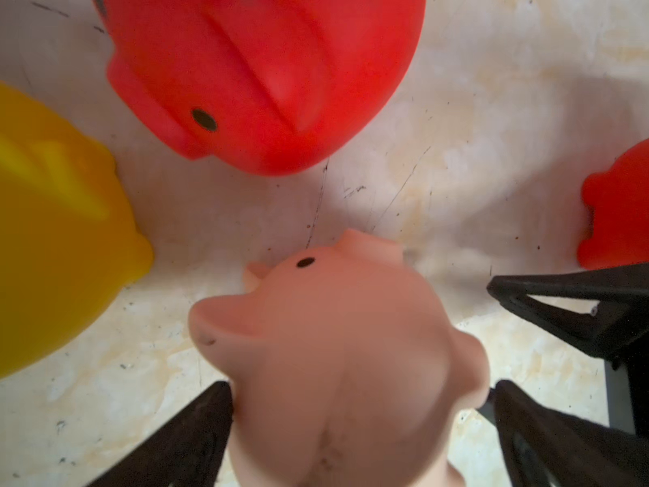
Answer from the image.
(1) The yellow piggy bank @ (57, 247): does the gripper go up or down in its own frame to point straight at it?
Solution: Move up.
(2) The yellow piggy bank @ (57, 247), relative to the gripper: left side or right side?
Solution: Easy: left.
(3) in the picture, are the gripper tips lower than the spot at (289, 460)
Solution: No.
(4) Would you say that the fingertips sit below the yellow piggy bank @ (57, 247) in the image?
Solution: Yes.
